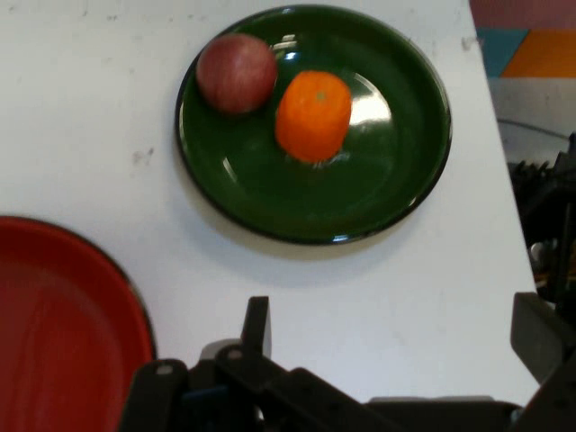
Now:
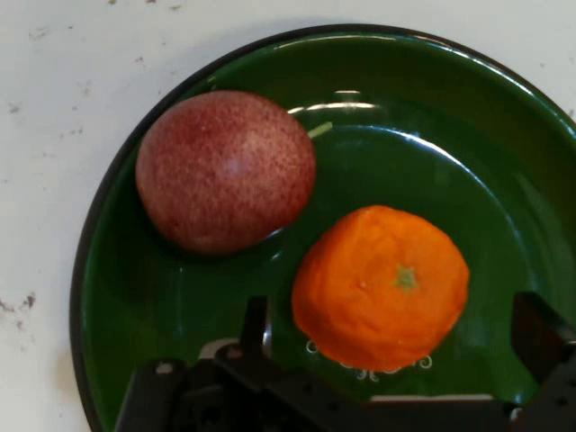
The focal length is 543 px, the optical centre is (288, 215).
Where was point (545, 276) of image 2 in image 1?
[403, 110]
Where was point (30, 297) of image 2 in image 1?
[150, 150]
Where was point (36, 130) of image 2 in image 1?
[140, 81]
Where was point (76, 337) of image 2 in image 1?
[178, 147]
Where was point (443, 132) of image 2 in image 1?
[342, 54]
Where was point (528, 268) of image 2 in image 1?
[394, 108]
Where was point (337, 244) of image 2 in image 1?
[289, 90]
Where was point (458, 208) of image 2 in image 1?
[355, 87]
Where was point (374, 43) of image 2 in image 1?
[298, 13]
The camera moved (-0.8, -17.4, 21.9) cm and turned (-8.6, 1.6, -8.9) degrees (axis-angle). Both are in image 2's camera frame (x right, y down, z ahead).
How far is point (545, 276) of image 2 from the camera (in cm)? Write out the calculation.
Match in image 1: (403, 110)
Lens distortion: small
Corrected for the turn = (403, 110) rotated by (8.6, -1.6, 8.9) degrees = (413, 42)
Shift in y = 42 - 276 = -234 px
Pixels from centre = 42 - 215 = -173 px
Depth = (focal length * move down - pixels from centre * move ahead) / shift = (543 * (-17.4) - (-173) * 21.9) / (-234) = (-9448.2 - (-3788.7)) / (-234) = -5659.5 / (-234) = 24.2 cm
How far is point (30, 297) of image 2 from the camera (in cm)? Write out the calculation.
Match in image 1: (150, 150)
Lens distortion: small
Corrected for the turn = (150, 150) rotated by (8.6, -1.6, 8.9) degrees = (148, 42)
Shift in y = 42 - 297 = -255 px
Pixels from centre = 42 - 215 = -173 px
Depth = (focal length * move down - pixels from centre * move ahead) / shift = (543 * (-17.4) - (-173) * 21.9) / (-255) = (-9448.2 - (-3788.7)) / (-255) = -5659.5 / (-255) = 22.2 cm
